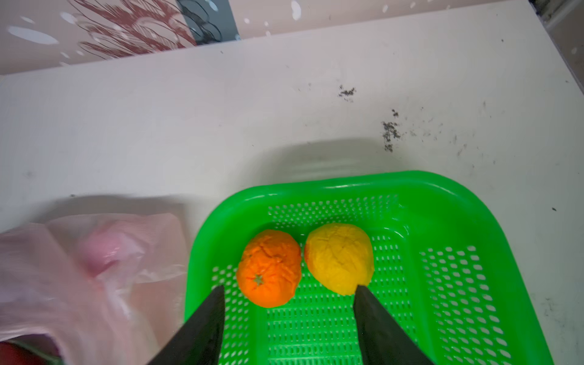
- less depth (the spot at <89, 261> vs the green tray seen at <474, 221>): green tray seen at <474, 221>
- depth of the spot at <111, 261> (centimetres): 21.8
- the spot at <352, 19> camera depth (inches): 15.1
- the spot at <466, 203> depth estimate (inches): 7.0
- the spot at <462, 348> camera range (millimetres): 192
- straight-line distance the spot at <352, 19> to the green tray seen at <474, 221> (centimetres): 37.9
